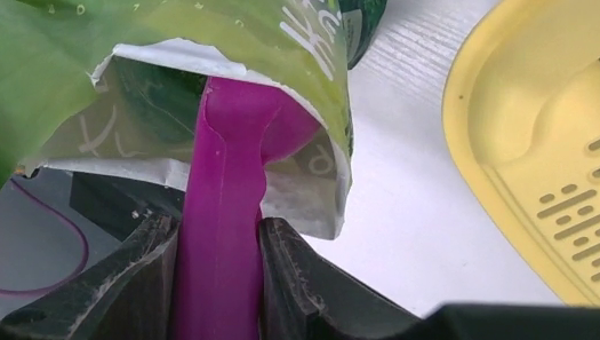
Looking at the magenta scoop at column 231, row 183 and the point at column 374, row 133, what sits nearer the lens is the magenta scoop at column 231, row 183.
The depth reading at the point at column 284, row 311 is 8.4 centimetres.
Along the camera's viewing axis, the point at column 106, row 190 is 50.3 centimetres out.
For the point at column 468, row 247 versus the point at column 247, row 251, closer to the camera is the point at column 247, row 251.
